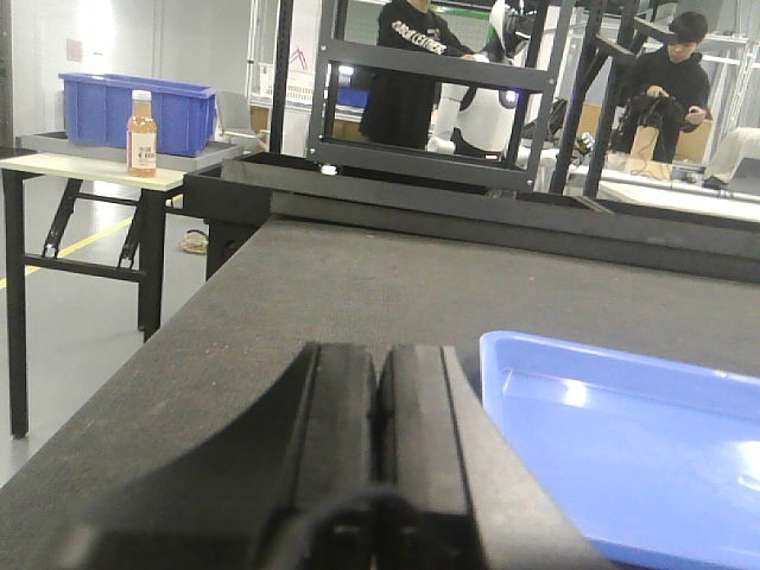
- Along whichever side is longest, how long is the bottle at (140,125) (meters)?
- 0.19 metres
- depth of the deep blue bin at (99,100)
Give it in meters.
- 1.43 metres
- Which is closer: the blue tray at (643,444), the bottle at (140,125)?
- the blue tray
- Could you work out the distance between the bottle at (140,125) and the blue tray at (643,444) (meters)?
- 1.18 metres
